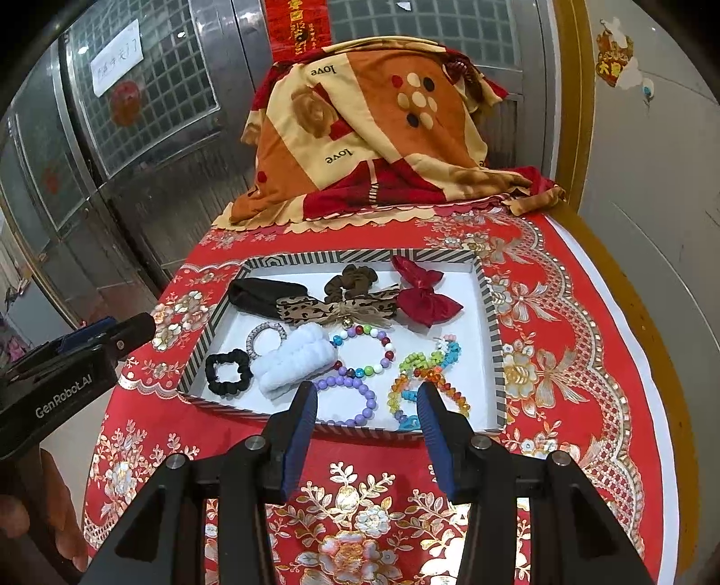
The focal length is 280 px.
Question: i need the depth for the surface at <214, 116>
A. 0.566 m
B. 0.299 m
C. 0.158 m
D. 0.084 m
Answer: A

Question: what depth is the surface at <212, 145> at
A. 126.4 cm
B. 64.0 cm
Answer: B

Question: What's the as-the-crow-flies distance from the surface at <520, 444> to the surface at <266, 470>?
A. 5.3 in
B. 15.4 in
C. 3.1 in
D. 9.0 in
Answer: D

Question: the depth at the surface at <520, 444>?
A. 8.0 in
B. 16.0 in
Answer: A

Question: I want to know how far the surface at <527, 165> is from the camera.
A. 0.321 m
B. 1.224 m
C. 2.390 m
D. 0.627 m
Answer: D

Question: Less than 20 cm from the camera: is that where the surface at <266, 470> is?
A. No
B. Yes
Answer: B

